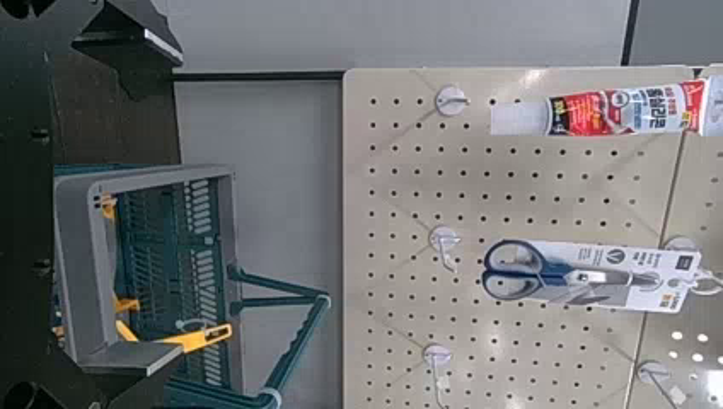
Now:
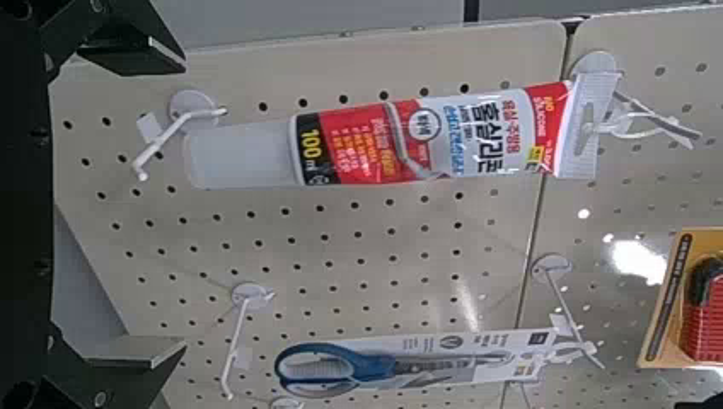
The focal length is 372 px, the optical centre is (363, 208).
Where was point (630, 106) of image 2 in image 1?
out of view
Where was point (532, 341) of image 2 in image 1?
[679, 266]
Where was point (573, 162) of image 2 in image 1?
[712, 126]
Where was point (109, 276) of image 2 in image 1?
[351, 208]
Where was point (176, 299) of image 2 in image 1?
[389, 233]
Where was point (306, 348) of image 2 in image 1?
[510, 243]
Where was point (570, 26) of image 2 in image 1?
[696, 70]
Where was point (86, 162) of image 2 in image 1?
[373, 125]
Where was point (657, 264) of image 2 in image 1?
out of view
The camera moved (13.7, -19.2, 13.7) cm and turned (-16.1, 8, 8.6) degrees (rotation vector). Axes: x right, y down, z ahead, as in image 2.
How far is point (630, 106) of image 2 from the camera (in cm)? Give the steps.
In image 1: out of view, so can't triangulate
Depth: about 21.4 cm
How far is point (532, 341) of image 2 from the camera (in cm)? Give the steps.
In image 1: (679, 266)
Lens distortion: small
Without the rotation = (679, 266) rotated by (16.1, -8, -8.6) degrees = (599, 120)
Disparity in y = 120 - 341 = -221 px
Pixels from centre = 120 - 208 = -88 px
Depth = (focal length * move down - pixels from centre * move ahead) / disparity = (372 * (-19.2) - (-88) * 13.7) / (-221) = (-7142.4 - (-1205.6)) / (-221) = -5936.8 / (-221) = 26.9 cm
